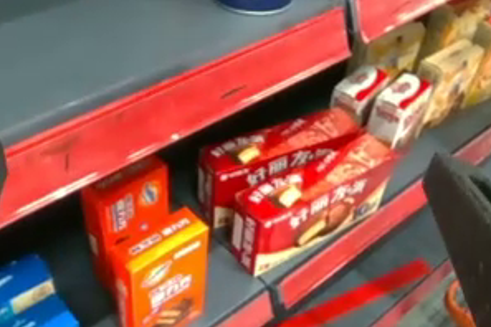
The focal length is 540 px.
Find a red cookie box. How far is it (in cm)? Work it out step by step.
Pixel: (280, 147)
Edge pixels: (199, 197), (329, 109)
Size in the image = sqrt((329 - 199)^2 + (197 - 109)^2) = 157 px
Actual size: about 24.0 cm
Distance = focal length * actual size / size in the image = 540 * 24.0 / 157 = 82.5 cm
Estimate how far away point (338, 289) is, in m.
1.148
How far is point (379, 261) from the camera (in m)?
1.203
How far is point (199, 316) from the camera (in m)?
0.726
